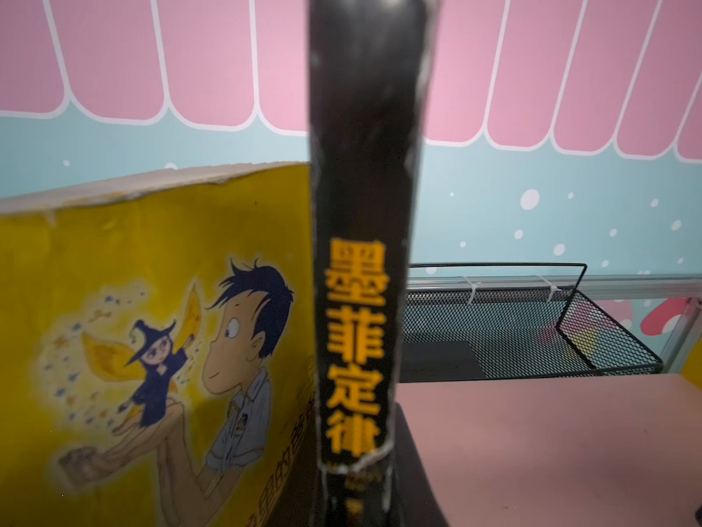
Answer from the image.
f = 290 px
[request] From this vantage point, how far off is the spot at <658, 161>?
[reply] 46.2 cm.
[request] What is the Euclidean distance between the spot at <658, 161> and the spot at <571, 120>?
[reply] 17.8 cm.
[request] Which one is more in the foreground, the spot at <78, 175> or the spot at <571, 120>?
[reply] The spot at <78, 175>.
